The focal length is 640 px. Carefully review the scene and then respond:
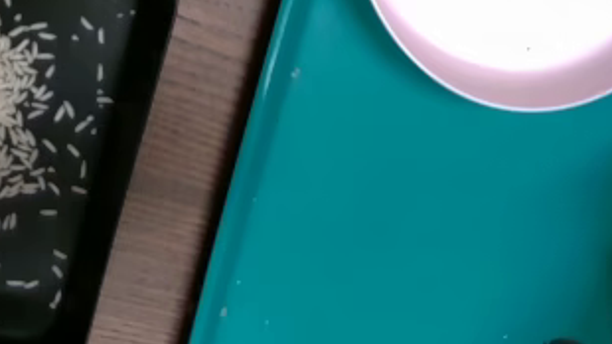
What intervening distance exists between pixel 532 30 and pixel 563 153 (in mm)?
66

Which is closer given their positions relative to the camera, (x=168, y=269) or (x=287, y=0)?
(x=287, y=0)

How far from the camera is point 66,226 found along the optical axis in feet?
0.856

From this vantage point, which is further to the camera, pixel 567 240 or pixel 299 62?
pixel 567 240

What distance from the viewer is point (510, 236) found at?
334 millimetres

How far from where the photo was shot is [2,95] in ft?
0.778

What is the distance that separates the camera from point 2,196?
0.814 feet

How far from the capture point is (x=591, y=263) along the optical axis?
0.355m

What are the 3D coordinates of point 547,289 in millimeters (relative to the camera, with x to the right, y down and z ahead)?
(123, 60, 350)

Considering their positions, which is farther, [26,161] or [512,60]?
[512,60]

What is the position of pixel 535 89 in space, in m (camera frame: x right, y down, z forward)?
(0.103, -0.038, 0.304)

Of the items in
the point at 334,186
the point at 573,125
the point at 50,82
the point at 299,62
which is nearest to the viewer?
the point at 50,82

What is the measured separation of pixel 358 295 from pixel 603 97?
154 mm

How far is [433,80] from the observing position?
11.68 inches

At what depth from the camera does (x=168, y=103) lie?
0.866ft

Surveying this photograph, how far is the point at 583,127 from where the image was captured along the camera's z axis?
0.330 metres

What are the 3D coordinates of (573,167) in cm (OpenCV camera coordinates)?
(13.1, -0.3, 33.5)

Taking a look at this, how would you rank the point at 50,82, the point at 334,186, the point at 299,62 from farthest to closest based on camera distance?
the point at 334,186
the point at 299,62
the point at 50,82

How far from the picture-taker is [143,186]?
0.270 meters

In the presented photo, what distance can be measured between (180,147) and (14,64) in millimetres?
75

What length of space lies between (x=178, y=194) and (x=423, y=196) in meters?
0.115

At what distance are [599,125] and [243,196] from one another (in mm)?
182

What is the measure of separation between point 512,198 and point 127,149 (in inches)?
7.47
